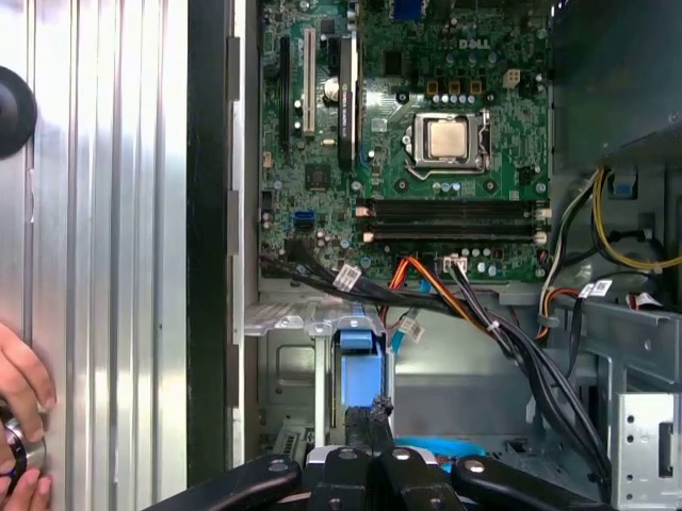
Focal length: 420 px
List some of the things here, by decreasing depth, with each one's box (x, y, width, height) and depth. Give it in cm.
1. green motherboard: [260, 0, 291, 281], 35.8 cm
2. yellow cable: [592, 167, 90, 103], 33.4 cm
3. blue plastic latch: [340, 330, 33, 20], 21.4 cm

